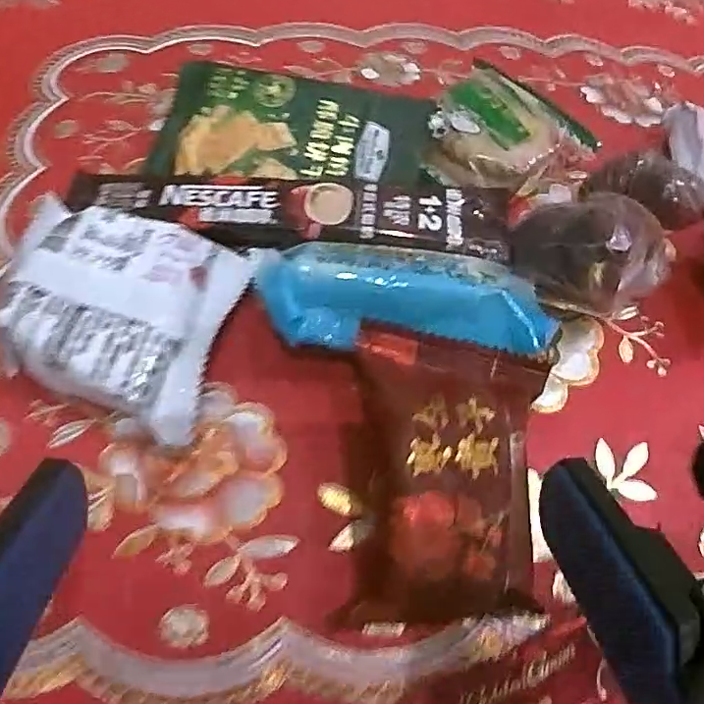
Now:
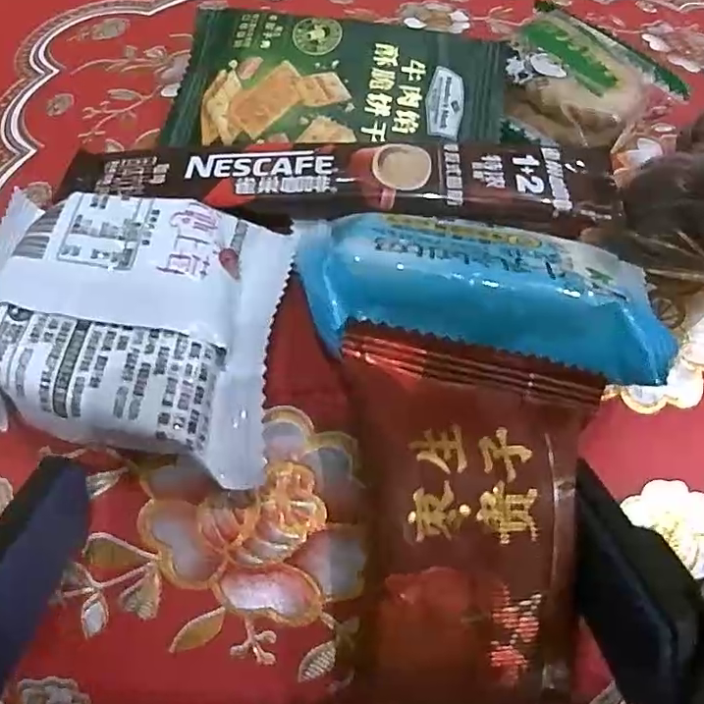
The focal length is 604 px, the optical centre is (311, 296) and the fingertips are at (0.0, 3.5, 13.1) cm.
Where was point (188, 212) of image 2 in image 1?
[173, 234]
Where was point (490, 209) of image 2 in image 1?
[396, 241]
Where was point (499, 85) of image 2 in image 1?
[421, 138]
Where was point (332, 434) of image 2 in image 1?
[253, 405]
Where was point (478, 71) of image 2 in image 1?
[404, 125]
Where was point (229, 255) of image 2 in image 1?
[199, 271]
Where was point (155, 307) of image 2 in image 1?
[136, 304]
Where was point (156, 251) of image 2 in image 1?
[143, 262]
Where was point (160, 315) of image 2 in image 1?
[138, 310]
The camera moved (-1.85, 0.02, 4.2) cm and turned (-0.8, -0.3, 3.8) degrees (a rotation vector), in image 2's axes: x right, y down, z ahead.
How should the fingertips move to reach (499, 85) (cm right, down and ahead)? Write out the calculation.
Match in image 1: (421, 138)
Lens distortion: too large to triangulate
Estimated depth ≈ 16.0 cm
Right of the camera ≈ 5.4 cm
Down from the camera ≈ -6.0 cm
Offset = (right, down, depth) − fingertips = (5.4, -6.0, 16.0) − (0.0, 3.5, 13.1) = (5.4, -9.5, 2.9) cm
If I closed now, would that point be between the fingertips? no
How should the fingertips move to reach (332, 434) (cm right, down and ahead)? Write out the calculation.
Match in image 1: (253, 405)
Lens distortion: small
With the camera's turn undone = (253, 405) rotated by (0.8, 0.3, -3.8) degrees = (263, 400)
Shift in x = 263 − 332 = -69 px
Pixels from centre = 263 − 311 = -48 px
Depth = (focal length × move right − pixels from centre × move ahead) ÷ shift = (604 × (-1.85) − (-48) × 4.2) ÷ (-69) = (-1117.4 − (-201.6)) ÷ (-69) = -915.8 ÷ (-69) = 13.3 cm
Right of the camera = (x − centre x) × depth ÷ focal length = (332 − 311) × 13.3 ÷ 604 = 0.5 cm
Down from the camera = (y − centre y) × depth ÷ focal length = (434 − 296) × 13.3 ÷ 604 = 3.0 cm
Offset = (right, down, depth) − fingertips = (0.5, 3.0, 13.3) − (0.0, 3.5, 13.1) = (0.5, -0.5, 0.2) cm
If I closed now, would that point be between the fingertips? yes
